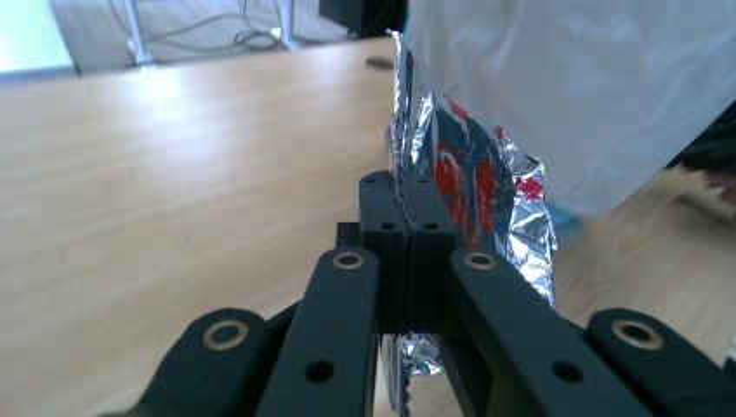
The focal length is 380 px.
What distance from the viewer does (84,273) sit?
0.255 meters

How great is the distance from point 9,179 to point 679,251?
2.016 feet

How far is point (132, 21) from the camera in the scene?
5.171 feet

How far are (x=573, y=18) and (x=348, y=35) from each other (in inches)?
91.29

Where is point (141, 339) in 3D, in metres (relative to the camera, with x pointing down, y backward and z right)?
(0.081, -0.231, -0.140)

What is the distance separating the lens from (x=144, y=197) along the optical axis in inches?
12.31

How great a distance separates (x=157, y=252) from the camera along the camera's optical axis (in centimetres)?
27.7

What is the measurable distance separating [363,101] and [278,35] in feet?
6.278

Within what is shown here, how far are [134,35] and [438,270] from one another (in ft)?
6.529

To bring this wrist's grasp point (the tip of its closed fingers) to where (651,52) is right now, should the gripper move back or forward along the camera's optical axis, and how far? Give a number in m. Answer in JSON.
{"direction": "forward", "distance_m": 0.086}

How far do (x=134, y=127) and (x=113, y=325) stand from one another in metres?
0.222

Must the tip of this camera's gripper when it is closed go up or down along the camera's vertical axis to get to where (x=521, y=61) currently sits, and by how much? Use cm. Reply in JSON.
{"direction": "up", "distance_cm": 8.3}

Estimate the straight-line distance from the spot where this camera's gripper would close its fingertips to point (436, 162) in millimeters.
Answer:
41

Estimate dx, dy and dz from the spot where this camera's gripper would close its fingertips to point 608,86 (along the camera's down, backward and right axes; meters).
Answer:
(-0.064, -0.100, 0.129)

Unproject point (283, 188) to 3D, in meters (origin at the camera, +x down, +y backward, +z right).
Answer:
(-0.019, -0.348, -0.078)

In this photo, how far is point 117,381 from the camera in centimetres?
21.3

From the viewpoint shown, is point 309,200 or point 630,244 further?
point 630,244

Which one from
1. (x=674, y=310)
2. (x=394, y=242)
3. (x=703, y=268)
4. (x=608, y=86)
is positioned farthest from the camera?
(x=703, y=268)

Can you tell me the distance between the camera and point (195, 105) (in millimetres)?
420

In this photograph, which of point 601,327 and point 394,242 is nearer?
point 601,327

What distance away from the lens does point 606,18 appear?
18.9 centimetres

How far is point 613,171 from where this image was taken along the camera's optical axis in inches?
10.39

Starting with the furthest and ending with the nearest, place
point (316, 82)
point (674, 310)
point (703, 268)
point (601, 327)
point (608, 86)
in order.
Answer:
point (316, 82)
point (703, 268)
point (674, 310)
point (608, 86)
point (601, 327)

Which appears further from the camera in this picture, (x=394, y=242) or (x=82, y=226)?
(x=82, y=226)

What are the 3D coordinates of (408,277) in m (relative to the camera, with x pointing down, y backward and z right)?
(0.016, -0.089, 0.010)

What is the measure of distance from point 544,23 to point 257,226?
0.802 feet

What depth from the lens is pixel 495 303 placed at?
0.216ft
